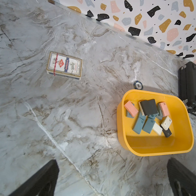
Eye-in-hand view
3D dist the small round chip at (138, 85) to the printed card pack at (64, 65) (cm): 25
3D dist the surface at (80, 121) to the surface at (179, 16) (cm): 53
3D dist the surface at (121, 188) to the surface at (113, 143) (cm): 10
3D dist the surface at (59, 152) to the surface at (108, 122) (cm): 14
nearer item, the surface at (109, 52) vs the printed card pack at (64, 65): printed card pack at (64, 65)
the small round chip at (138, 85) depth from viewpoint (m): 0.39
